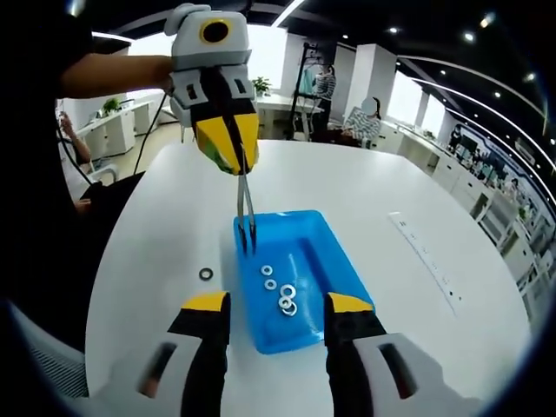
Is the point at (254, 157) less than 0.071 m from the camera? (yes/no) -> no
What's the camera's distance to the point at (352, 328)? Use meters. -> 0.066 m
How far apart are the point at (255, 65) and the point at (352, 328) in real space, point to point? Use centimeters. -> 431.0 cm
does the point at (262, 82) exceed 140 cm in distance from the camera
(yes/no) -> yes
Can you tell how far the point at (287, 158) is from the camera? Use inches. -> 20.8 in
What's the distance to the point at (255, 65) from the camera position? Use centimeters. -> 295.2 cm
